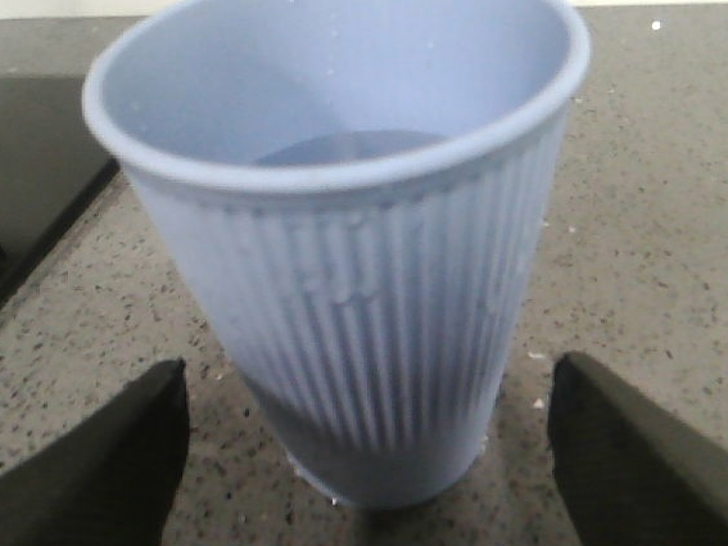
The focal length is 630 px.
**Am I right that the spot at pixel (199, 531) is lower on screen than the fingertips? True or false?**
true

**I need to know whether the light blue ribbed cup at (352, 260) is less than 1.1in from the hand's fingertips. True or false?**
false

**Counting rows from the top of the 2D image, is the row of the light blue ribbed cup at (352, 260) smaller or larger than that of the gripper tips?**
smaller

